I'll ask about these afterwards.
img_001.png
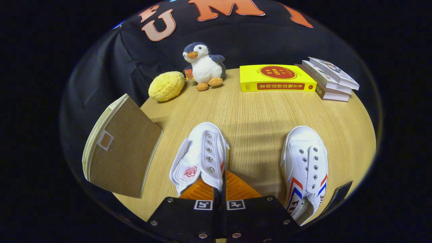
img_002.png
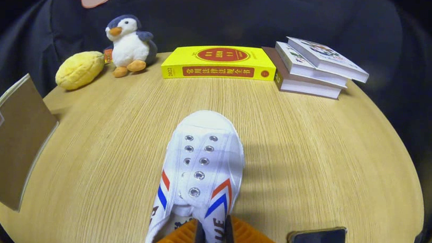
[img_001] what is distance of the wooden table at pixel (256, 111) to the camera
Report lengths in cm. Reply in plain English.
I'd say 26.2 centimeters.
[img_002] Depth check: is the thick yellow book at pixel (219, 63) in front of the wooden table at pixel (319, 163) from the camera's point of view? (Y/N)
N
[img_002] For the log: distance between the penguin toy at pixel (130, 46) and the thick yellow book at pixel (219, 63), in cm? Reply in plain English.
Around 25.3 centimeters, point to point.
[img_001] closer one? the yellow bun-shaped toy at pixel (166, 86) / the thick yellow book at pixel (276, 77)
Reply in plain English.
the thick yellow book
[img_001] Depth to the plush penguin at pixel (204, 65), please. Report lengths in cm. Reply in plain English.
32.8 centimeters from the camera.
